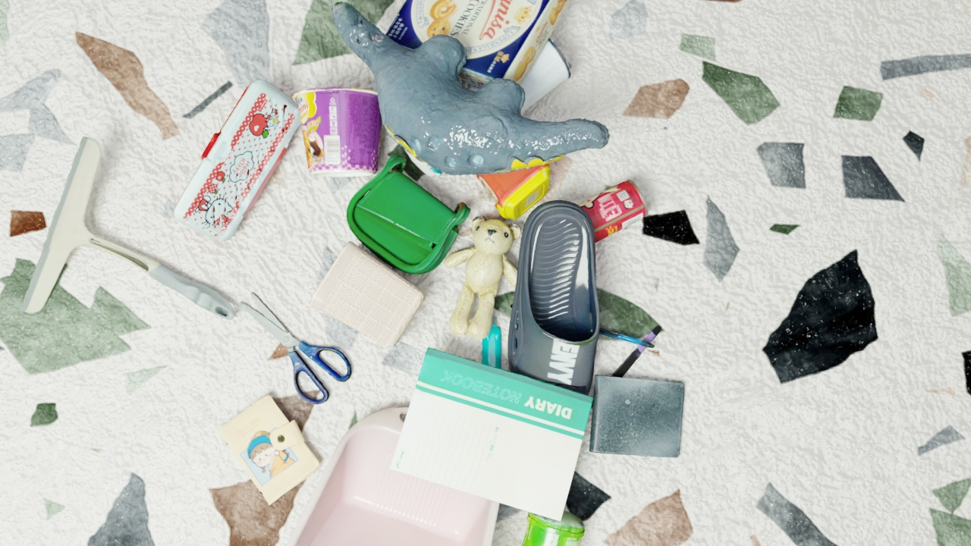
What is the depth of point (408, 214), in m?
0.833
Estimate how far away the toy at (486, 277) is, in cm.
86.3
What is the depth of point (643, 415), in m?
0.863
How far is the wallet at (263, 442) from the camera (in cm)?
87.1
